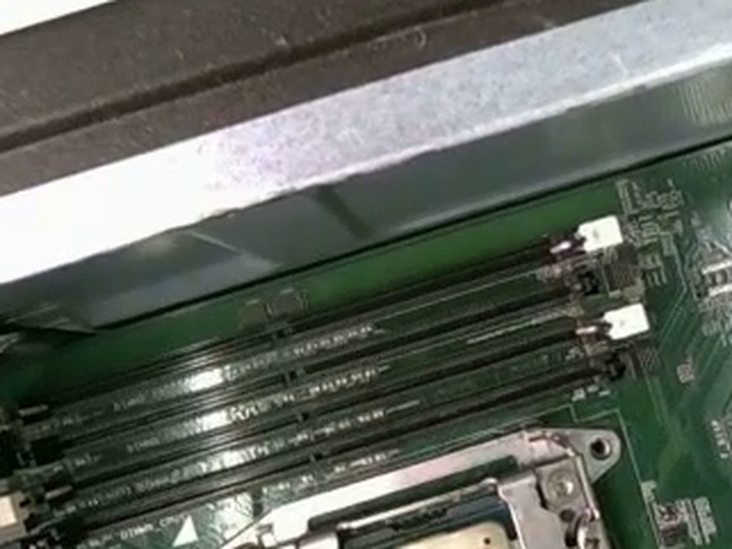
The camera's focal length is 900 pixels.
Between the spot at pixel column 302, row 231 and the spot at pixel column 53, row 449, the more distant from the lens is the spot at pixel column 53, row 449.
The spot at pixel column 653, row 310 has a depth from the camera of 21.4 centimeters.
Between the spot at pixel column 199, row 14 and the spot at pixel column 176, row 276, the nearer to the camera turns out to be the spot at pixel column 199, row 14.
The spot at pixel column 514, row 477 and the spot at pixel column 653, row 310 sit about 5.3 centimeters from each other.
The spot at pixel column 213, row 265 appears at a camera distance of 20.1 centimeters.
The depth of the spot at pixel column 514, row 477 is 20.9 centimeters.
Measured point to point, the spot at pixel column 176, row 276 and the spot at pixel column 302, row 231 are 4.7 centimeters apart.
